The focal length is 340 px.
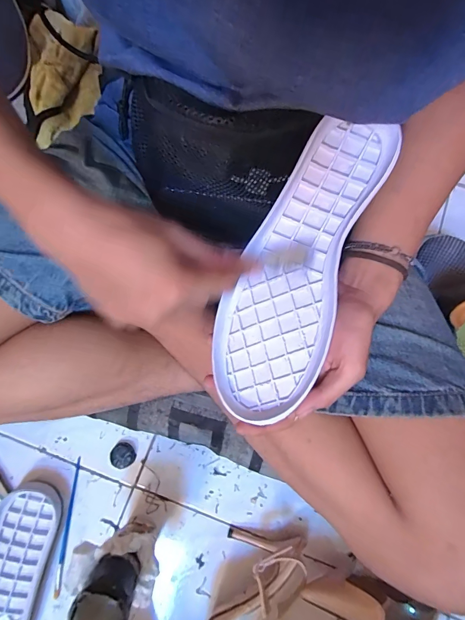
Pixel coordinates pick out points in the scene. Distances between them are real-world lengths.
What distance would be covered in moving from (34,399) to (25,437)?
0.17 metres

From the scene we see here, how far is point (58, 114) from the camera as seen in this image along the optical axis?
460mm

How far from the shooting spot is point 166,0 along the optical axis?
8.74 inches

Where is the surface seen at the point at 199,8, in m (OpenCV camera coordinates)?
(-0.021, -0.191, 0.214)

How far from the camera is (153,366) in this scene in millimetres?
381

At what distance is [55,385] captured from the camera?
336 mm

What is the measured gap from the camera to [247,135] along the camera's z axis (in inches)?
10.11

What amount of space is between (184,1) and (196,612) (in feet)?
1.98

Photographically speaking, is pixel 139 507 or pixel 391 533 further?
pixel 139 507

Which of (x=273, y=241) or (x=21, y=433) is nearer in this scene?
(x=273, y=241)

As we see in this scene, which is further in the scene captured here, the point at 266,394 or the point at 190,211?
the point at 190,211

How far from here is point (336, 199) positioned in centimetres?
29.8

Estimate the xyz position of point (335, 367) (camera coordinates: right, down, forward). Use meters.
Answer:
(0.083, 0.046, 0.272)

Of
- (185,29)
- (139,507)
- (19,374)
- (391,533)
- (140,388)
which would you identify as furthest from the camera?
(139,507)

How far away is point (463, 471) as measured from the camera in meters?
0.27

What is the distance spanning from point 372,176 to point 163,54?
0.20 metres

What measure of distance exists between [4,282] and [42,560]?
34.6 centimetres

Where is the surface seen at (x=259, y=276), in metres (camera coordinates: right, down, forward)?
(0.025, -0.031, 0.308)

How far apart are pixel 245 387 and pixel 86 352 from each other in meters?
0.17

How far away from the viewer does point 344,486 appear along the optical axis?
27.9 centimetres

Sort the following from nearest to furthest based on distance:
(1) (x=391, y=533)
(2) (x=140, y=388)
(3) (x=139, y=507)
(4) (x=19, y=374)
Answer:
(1) (x=391, y=533), (4) (x=19, y=374), (2) (x=140, y=388), (3) (x=139, y=507)

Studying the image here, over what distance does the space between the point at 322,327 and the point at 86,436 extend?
14.21 inches

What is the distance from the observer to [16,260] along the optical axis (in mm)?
331
